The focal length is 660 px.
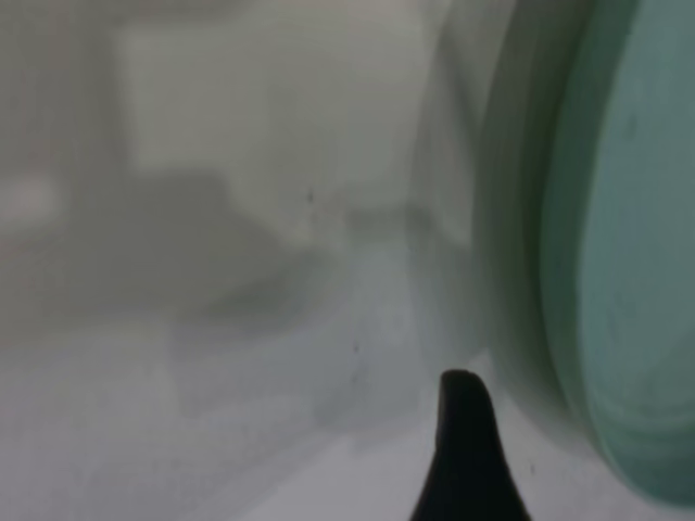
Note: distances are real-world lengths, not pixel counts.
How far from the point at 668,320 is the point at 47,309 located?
180 mm

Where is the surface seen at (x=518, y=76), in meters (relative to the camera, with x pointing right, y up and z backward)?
(0.038, 0.045, -0.157)

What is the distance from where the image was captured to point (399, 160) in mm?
147

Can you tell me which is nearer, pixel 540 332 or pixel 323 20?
pixel 323 20

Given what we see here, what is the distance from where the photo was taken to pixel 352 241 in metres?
0.147

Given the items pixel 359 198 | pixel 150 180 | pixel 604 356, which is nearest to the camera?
pixel 150 180

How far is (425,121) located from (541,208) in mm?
45

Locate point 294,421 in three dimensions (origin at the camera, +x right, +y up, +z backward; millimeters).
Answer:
(-14, -36, -154)

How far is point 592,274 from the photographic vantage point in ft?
0.614

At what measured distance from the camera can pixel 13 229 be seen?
113mm

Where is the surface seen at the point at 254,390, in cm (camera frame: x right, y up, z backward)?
(-2.2, -2.7, -14.6)

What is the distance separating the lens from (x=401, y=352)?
0.164 m

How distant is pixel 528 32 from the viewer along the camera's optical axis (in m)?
0.154

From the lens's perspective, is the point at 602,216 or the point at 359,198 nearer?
the point at 359,198

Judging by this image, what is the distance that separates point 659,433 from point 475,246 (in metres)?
0.113

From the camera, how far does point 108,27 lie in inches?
4.38

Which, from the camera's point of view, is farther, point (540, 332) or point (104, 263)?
point (540, 332)

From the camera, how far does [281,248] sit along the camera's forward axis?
0.139 meters

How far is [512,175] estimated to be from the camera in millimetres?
165

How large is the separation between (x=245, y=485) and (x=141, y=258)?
2.36 inches

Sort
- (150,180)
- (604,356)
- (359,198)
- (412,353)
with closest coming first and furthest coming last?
(150,180), (359,198), (412,353), (604,356)

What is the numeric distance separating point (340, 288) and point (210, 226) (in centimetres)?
3.4

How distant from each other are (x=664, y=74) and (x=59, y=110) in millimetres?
149
